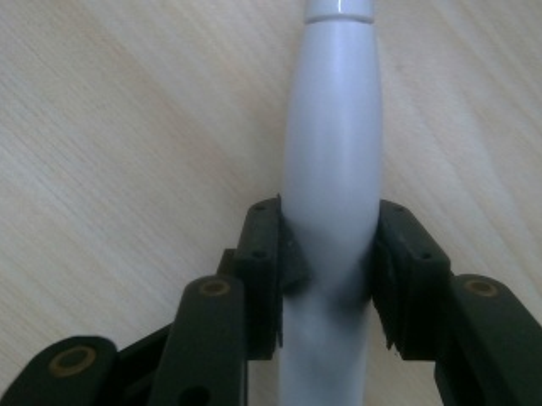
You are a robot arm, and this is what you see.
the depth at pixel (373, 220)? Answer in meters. 0.082 m.
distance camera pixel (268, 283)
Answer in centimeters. 6.9 cm.
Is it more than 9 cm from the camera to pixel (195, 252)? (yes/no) Yes.
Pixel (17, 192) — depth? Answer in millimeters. 121 mm.
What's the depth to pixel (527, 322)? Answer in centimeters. 5.6 cm.
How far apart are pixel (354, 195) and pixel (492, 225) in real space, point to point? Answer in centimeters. 6.5 cm.
